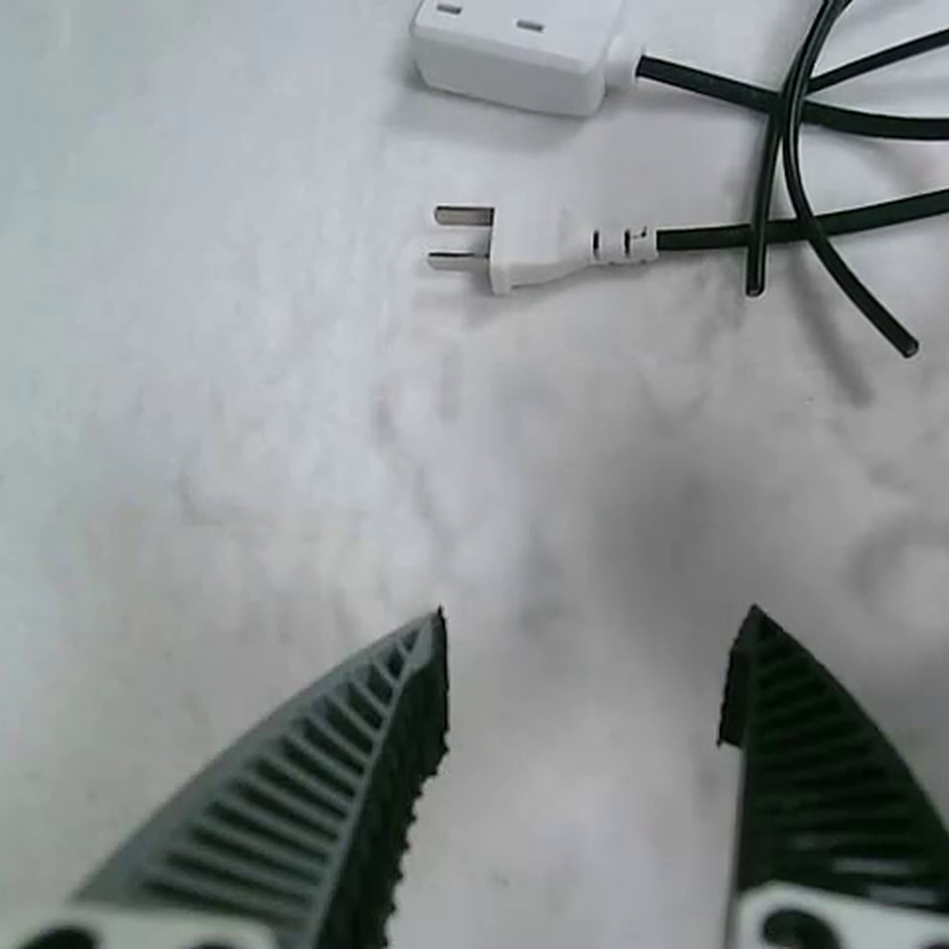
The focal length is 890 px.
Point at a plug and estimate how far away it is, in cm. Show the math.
Position in the image: (526, 54)
Endpoints: (416, 58), (639, 58)
Size in pixels = 639 − 416 = 223 px
Actual size ≈ 5.5 cm
Distance from the camera = focal length × actual size ÷ size in pixels = 890 × 5.5 ÷ 223 = 22.0 cm
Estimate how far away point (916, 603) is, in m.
0.169
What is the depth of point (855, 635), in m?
0.170
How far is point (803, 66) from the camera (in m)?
0.204
